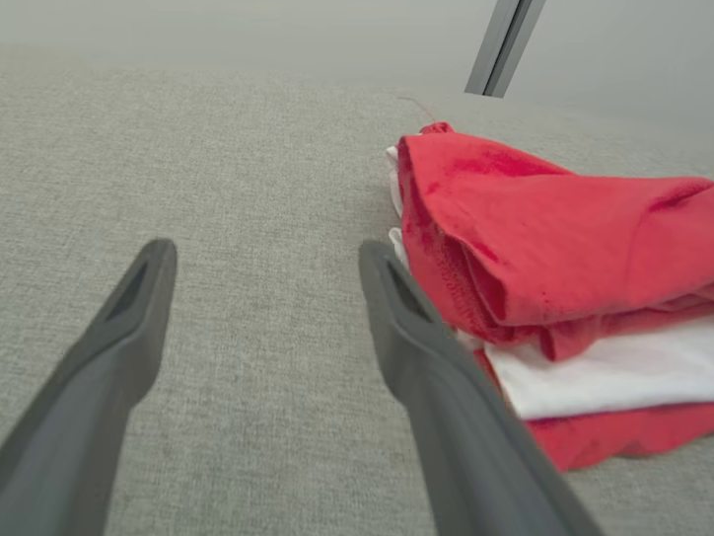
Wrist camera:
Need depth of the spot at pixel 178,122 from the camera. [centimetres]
29.8 cm
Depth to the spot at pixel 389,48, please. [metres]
0.702 m
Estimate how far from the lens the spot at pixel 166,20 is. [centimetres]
64.0 cm
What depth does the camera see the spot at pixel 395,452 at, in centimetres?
17.3 cm
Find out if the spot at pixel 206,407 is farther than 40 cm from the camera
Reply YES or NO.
NO
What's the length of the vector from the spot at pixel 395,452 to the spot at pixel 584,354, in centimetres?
7.8 cm
